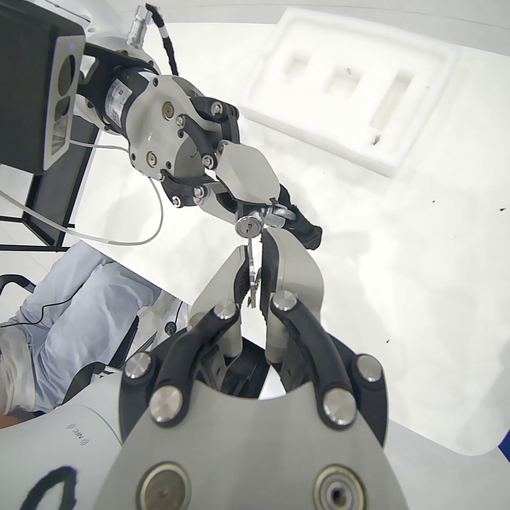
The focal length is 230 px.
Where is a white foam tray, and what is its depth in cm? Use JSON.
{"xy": [352, 87], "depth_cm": 36.8}
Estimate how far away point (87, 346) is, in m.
0.665
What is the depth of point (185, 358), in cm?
6.7
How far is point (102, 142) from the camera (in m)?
0.598
